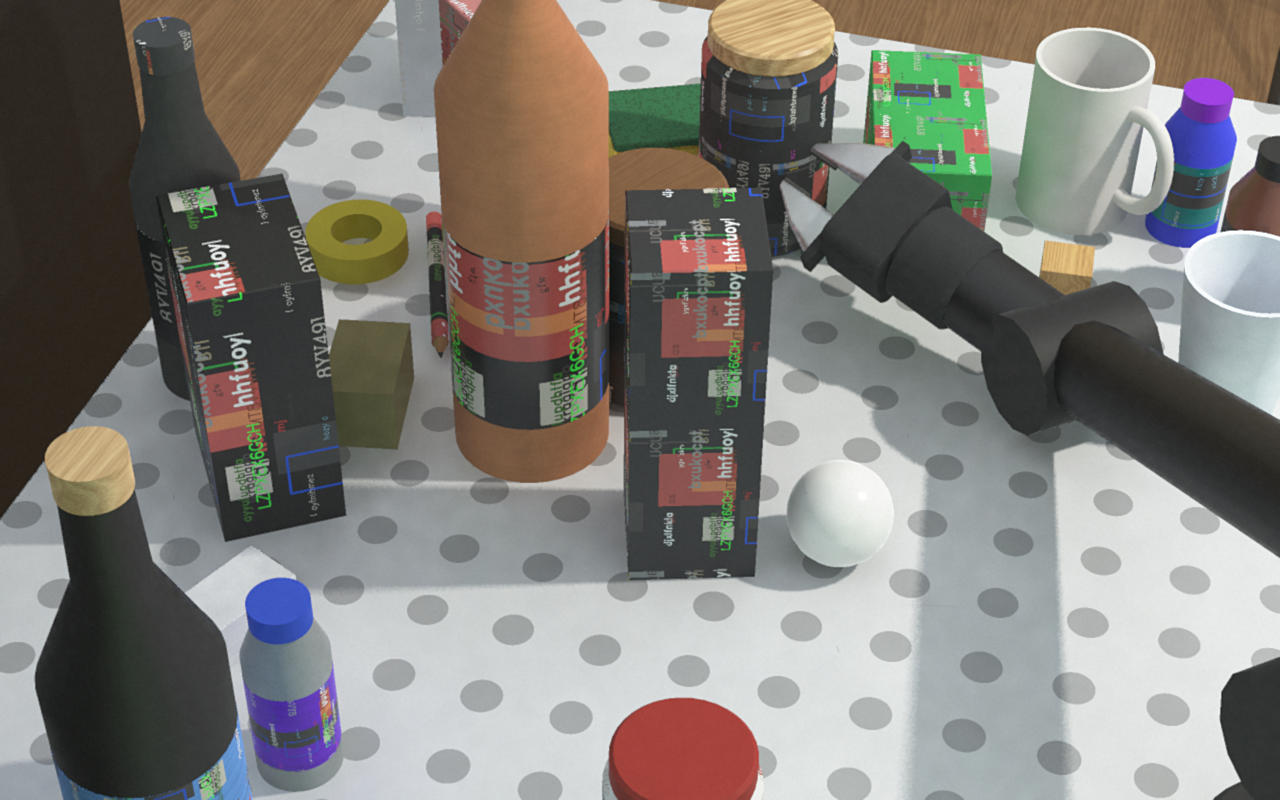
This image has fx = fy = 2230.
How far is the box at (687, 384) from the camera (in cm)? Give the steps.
Actual size ~ 7.0 cm
Endpoints: (624, 384), (766, 384)
Size in the image = 766 - 624 = 142 px
Depth = focal length * actual size / size in the image = 2230 * 7.0 / 142 = 109.9 cm
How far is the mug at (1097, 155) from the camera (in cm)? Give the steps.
Actual size ~ 12.7 cm
Endpoints: (1086, 234), (1116, 32)
Size in the image = sqrt((1116 - 1086)**2 + (234 - 32)**2) = 204 px
Depth = focal length * actual size / size in the image = 2230 * 12.7 / 204 = 138.8 cm
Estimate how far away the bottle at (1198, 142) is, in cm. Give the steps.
Actual size ~ 10.8 cm
Endpoints: (1177, 246), (1211, 79)
Size in the image = sqrt((1211 - 1177)**2 + (246 - 79)**2) = 170 px
Depth = focal length * actual size / size in the image = 2230 * 10.8 / 170 = 141.7 cm
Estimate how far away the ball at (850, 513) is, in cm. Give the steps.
Actual size ~ 5.6 cm
Endpoints: (786, 513), (893, 513)
Size in the image = 893 - 786 = 107 px
Depth = focal length * actual size / size in the image = 2230 * 5.6 / 107 = 116.7 cm
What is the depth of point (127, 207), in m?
1.880
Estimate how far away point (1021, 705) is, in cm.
112.2
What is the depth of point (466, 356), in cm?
119.9
